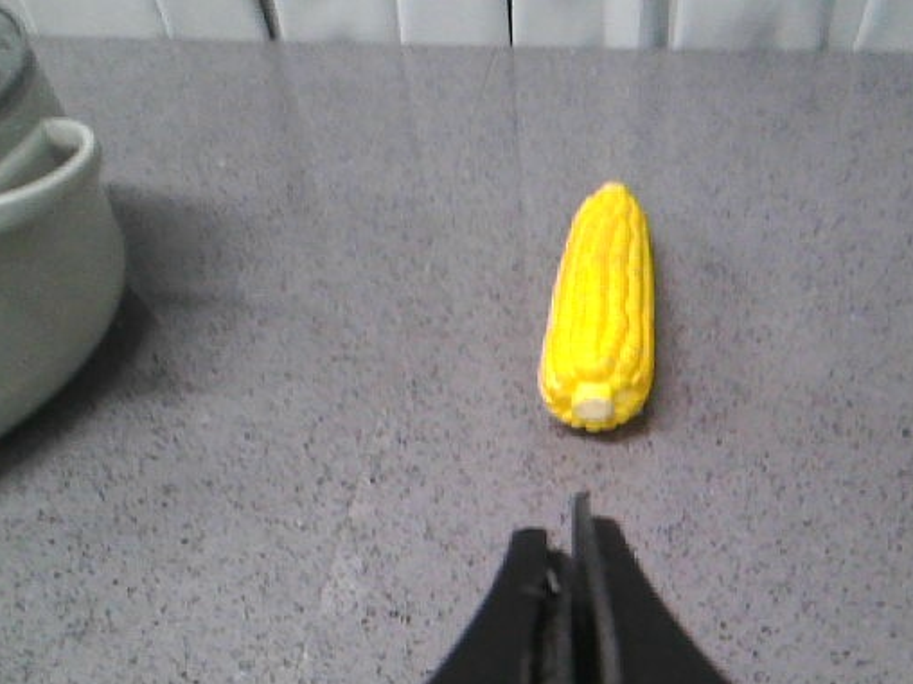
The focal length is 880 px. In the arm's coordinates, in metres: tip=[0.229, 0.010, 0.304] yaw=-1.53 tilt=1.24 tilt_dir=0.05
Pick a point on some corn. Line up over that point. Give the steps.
Corn: pixel (595, 370)
Where the gripper would land: below the picture
Gap right in the picture ≈ 0.007 m
Gap up in the picture ≈ 0.212 m
Picture right, in the arm's axes = (cos(yaw), sin(yaw)) = (cos(-1.53), sin(-1.53)) = (0.041, -0.999)
Picture up, in the arm's axes = (-sin(yaw), cos(yaw)) = (0.999, 0.041)
Move = gap right * picture right + gap up * picture up = 0.007 * (0.041, -0.999) + 0.212 * (0.999, 0.041) = (0.212, 0.002) m
Goal = tip + move = (0.229, 0.010) + (0.212, 0.002) = (0.441, 0.012) m
Length of the move = sqrt(0.212^2 + 0.002^2) = 0.212 m
Already lined up (within 0.02 m)? 0.212 >= 0.02, so no
